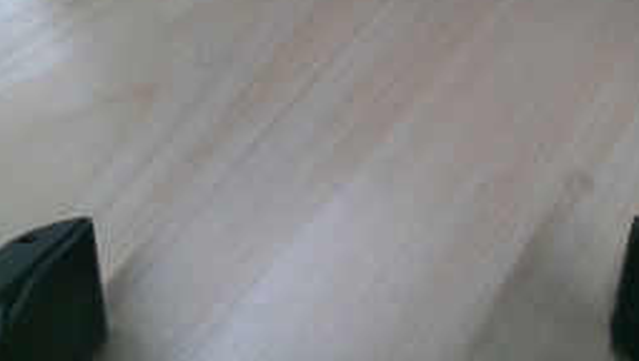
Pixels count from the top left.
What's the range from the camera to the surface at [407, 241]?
Depth: 4.2 in.
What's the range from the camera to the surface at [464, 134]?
Depth: 4.7 in.
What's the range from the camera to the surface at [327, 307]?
Depth: 3.9 in.
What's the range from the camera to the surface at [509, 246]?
Depth: 4.2 in.
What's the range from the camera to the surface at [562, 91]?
Depth: 5.0 in.
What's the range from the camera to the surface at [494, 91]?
Depth: 5.0 in.
